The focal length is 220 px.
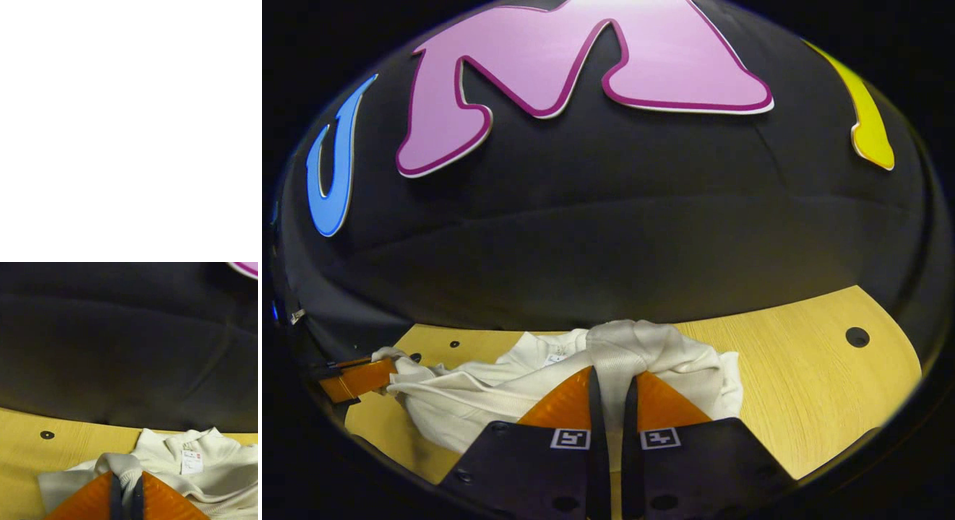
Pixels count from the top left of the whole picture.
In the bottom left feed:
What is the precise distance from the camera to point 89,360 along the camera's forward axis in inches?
10.23

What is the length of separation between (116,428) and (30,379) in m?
0.182

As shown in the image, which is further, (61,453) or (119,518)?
(61,453)

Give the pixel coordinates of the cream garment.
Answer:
(236, 477)

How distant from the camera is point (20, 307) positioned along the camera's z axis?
0.657 feet

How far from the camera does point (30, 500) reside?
0.768ft

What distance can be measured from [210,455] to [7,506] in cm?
32.9

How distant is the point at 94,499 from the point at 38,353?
21.8cm

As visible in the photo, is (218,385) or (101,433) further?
(101,433)

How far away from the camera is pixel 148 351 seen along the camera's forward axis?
244 mm

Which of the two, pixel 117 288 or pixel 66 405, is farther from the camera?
pixel 66 405

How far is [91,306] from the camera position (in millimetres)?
201

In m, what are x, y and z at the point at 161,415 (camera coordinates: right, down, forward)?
(0.054, 0.045, 0.346)

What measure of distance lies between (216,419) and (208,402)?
0.061 metres

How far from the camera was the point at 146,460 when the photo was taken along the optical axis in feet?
1.018

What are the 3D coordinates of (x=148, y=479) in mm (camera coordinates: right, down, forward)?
(12, 64, 126)

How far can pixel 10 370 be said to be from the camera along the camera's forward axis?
280 millimetres

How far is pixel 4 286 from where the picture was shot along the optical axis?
177mm
